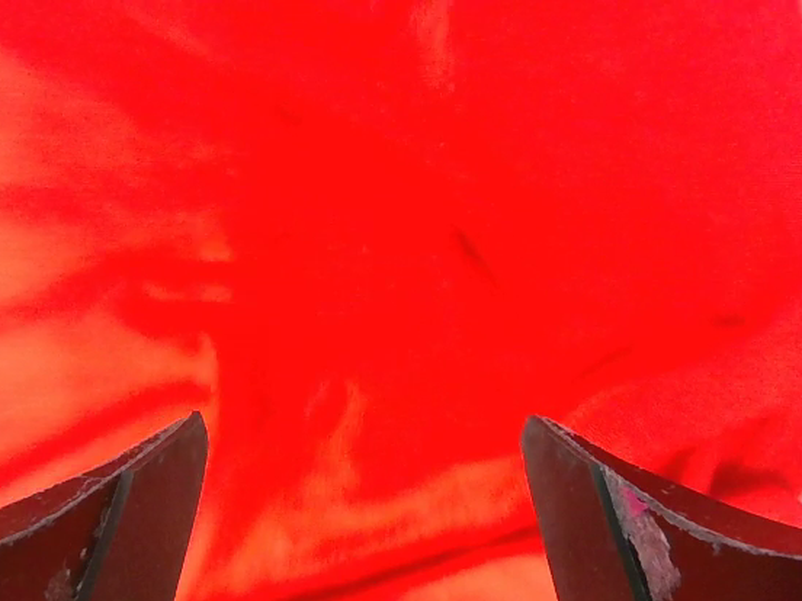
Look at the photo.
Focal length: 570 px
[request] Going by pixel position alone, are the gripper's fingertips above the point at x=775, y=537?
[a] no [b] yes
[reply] [b]
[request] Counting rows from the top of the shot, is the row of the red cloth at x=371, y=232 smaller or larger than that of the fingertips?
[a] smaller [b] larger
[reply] [a]
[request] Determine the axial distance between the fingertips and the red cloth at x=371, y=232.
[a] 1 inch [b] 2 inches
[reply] [b]
